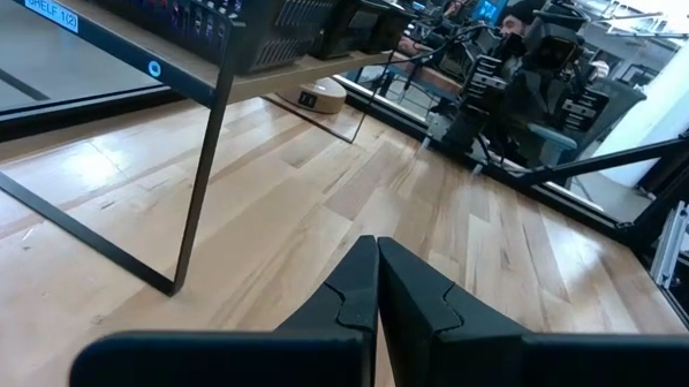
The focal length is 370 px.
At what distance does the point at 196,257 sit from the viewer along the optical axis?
242 mm

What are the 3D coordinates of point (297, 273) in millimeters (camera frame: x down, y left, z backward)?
(57, 33, -264)

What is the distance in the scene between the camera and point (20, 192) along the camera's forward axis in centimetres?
23.1

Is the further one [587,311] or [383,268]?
[587,311]

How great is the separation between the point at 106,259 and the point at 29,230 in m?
0.046

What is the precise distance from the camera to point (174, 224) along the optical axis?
258mm

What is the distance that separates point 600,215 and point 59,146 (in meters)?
0.672

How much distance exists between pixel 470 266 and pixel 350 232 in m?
0.119

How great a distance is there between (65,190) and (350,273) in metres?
0.249

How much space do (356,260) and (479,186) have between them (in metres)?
0.457

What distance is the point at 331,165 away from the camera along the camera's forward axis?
39.7cm

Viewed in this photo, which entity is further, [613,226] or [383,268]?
[613,226]

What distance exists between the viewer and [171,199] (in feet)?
0.895

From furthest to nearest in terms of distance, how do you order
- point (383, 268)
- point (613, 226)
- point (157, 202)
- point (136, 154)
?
point (613, 226), point (136, 154), point (157, 202), point (383, 268)

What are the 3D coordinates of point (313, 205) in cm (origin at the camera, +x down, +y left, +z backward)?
(1.1, 2.7, -33.1)

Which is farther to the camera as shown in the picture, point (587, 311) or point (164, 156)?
point (587, 311)

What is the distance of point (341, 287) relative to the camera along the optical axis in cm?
7.3

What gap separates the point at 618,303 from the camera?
15.56 inches

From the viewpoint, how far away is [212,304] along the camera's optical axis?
220mm

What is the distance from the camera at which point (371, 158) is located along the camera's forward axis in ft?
1.473

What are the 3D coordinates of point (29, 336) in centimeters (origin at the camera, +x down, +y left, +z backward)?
(6.8, 14.8, -17.1)

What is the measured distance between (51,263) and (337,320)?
215mm

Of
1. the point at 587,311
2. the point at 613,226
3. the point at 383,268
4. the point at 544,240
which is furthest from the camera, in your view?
the point at 613,226
